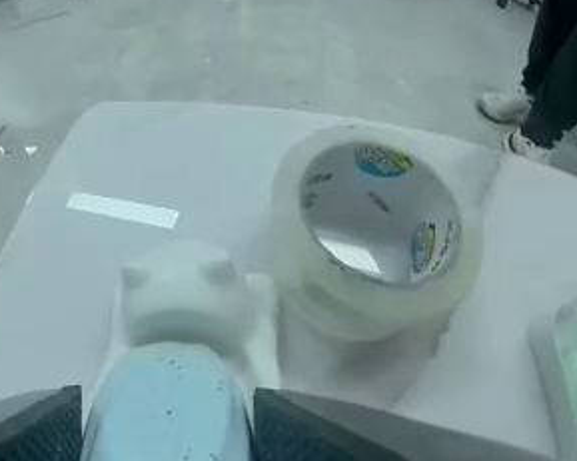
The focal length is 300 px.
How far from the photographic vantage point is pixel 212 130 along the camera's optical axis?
0.783ft

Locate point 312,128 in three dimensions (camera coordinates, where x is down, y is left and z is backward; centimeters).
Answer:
(-8.1, -2.1, -24.9)

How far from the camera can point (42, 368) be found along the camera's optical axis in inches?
5.18

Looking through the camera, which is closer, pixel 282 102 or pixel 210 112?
pixel 210 112

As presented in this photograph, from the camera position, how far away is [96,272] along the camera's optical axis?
16.8 cm

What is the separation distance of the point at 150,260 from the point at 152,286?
0.041ft

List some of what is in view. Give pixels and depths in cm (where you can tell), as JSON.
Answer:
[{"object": "white soap dish", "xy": [180, 298], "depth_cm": 11.2}, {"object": "blue soap bar", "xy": [164, 448]}]

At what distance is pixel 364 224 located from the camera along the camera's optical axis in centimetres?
20.9

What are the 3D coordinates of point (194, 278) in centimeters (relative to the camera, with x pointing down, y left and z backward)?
(1.9, 3.6, -11.6)

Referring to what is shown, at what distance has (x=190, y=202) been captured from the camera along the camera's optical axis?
0.666 feet

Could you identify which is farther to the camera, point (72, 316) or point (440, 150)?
point (440, 150)

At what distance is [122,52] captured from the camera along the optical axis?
107.7 centimetres

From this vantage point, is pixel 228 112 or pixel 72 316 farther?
pixel 228 112

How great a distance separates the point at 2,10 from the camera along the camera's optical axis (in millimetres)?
1675

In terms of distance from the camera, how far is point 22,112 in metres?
0.87

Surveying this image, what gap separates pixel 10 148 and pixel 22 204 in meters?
0.33

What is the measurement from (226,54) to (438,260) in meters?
1.16

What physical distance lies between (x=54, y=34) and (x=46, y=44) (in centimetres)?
11.5
